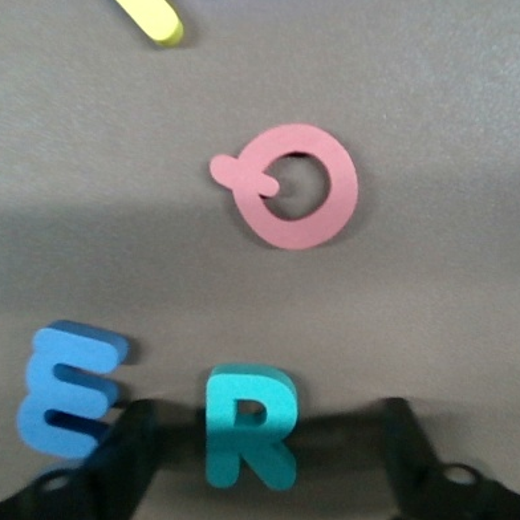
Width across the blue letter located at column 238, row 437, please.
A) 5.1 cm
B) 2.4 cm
B) 2.4 cm

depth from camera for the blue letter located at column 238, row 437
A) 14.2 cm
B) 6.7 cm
A) 14.2 cm

